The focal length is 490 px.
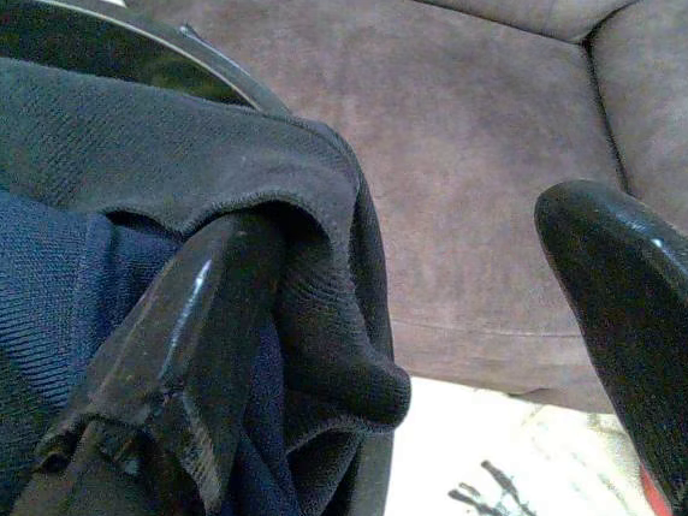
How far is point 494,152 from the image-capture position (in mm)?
587

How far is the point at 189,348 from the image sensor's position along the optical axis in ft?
0.199

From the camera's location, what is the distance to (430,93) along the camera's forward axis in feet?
2.002

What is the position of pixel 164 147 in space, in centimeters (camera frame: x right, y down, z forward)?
(-4.6, -2.8, 12.3)

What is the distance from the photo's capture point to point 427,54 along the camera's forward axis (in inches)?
25.59

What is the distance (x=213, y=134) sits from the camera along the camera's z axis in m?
0.127

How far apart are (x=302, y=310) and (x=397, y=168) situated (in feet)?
1.547

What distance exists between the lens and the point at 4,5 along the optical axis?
0.197 meters

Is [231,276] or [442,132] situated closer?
[231,276]

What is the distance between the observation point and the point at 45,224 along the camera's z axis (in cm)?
8.7

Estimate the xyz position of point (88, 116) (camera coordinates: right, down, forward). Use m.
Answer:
(-0.067, -0.037, 0.125)

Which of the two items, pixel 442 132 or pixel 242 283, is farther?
pixel 442 132

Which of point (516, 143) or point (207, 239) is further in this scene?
point (516, 143)

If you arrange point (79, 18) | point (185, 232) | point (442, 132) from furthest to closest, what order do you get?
point (442, 132) > point (79, 18) > point (185, 232)

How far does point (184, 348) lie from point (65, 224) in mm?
47

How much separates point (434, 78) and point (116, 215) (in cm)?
59.0

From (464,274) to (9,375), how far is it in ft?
1.633

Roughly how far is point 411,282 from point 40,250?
465 mm

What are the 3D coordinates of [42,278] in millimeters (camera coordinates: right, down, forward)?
(-48, 3, 77)

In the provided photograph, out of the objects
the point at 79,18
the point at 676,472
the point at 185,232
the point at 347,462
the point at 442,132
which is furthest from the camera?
the point at 442,132

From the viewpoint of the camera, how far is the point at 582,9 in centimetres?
72.3

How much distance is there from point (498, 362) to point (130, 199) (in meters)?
0.552

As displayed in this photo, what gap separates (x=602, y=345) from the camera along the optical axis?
0.274 ft
